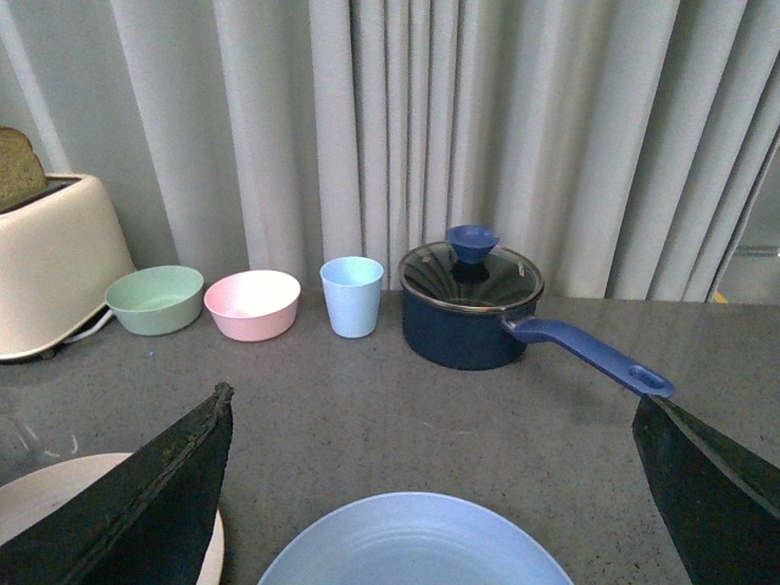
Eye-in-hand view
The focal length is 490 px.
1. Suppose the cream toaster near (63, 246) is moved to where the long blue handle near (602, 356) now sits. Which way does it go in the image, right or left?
right
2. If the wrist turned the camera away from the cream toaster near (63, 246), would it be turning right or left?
right
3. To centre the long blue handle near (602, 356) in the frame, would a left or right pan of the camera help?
right
